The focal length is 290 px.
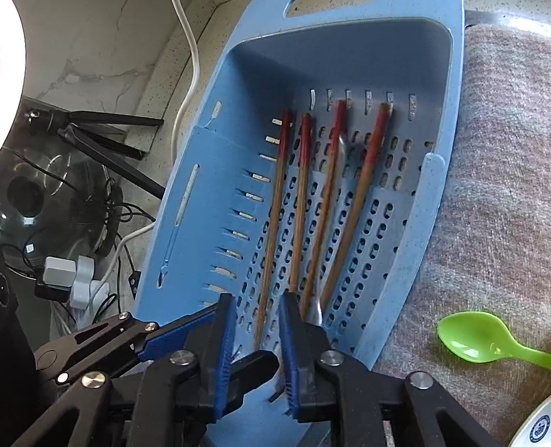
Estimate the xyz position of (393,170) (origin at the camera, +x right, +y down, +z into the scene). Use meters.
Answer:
(0.078, -0.035, 0.181)

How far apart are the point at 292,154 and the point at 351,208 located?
0.249 feet

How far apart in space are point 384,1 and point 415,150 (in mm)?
97

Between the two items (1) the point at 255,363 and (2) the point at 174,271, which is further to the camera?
(2) the point at 174,271

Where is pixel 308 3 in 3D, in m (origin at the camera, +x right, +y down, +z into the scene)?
(0.026, -0.155, 0.162)

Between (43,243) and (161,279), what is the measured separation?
1.284 feet

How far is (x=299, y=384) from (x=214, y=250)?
7.40 inches

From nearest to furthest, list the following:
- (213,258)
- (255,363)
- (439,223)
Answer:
(255,363) < (439,223) < (213,258)

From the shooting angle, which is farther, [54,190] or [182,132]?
[54,190]

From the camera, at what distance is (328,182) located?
0.21 meters

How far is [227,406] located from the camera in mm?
100

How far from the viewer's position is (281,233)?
0.23 metres

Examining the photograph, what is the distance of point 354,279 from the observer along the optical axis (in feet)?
0.60

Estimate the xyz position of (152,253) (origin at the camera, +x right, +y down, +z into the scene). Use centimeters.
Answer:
(-9.4, 2.3, 20.9)

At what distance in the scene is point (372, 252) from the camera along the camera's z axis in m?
0.18

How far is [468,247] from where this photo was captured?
4.89 inches

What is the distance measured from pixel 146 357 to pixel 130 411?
0.278 ft

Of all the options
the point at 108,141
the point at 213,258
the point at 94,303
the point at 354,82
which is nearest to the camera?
the point at 354,82

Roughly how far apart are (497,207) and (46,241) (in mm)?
616

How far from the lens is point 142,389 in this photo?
0.06 m

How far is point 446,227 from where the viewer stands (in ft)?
0.45

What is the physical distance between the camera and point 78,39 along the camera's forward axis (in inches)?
10.88

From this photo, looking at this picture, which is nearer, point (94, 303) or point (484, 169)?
point (484, 169)
